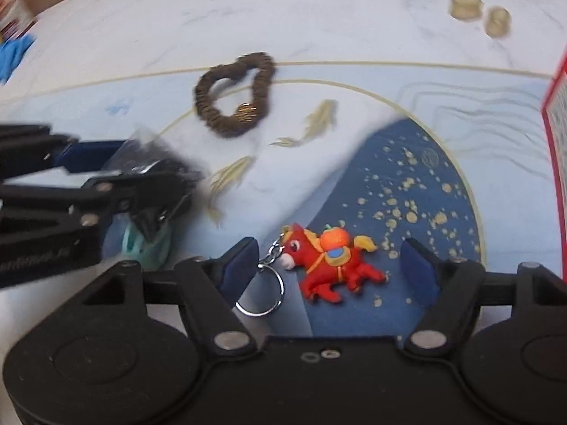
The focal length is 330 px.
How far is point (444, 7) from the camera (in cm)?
29.1
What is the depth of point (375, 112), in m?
0.228
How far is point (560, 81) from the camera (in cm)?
17.9
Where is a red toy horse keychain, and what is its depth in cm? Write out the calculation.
Position in the image: (329, 257)
Opposite edges: (279, 260), (376, 269)
Span in the image = sqrt((376 - 279)**2 + (269 - 260)**2) = 97 px
Physical span ~ 5.3 cm
Depth = focal length * physical span / span in the image = 330 * 5.3 / 97 = 18.0 cm
